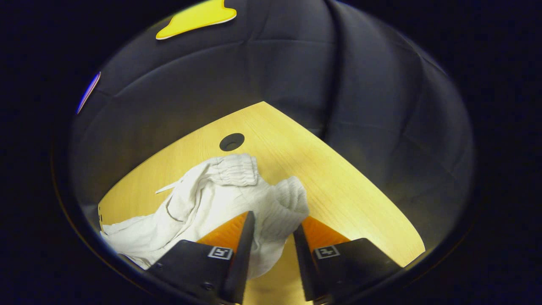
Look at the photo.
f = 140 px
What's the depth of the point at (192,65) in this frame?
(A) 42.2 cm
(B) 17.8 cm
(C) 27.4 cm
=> (B) 17.8 cm
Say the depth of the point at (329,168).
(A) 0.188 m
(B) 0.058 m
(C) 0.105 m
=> (A) 0.188 m
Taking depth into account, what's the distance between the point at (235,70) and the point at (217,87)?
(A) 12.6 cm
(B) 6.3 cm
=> (B) 6.3 cm
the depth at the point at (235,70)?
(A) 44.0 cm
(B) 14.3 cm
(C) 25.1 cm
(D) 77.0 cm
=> (C) 25.1 cm
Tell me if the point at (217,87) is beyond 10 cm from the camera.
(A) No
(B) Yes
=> (B) Yes
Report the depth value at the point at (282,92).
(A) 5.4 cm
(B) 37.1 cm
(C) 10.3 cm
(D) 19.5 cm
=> (B) 37.1 cm
